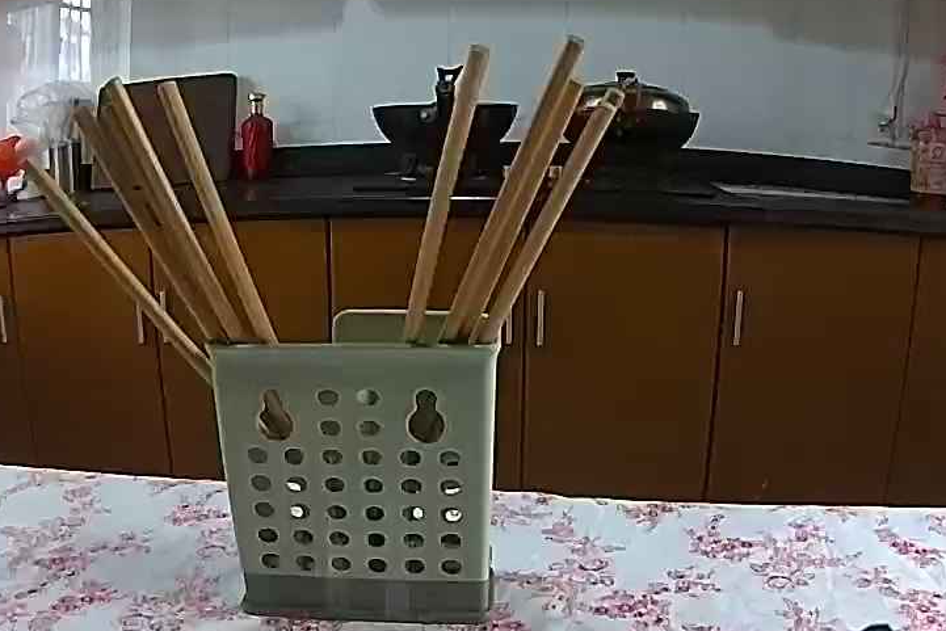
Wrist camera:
Input: So how far away from us is the pale perforated utensil holder at (353, 445) in this picture? Answer in cm. Return JSON.
Output: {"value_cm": 36.1}
Input: Give the 3D distance separating the pale perforated utensil holder at (353, 445) and the chopstick at (419, 297). Answer in cm. Return JSON.
Output: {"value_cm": 7.7}
Input: Determine the physical width of the pale perforated utensil holder at (353, 445). Answer in cm. Return JSON.
Output: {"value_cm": 12.7}
Input: I want to know how far the chopstick at (419, 297) is from the camera. Answer in cm. Return JSON.
Output: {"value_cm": 33.1}
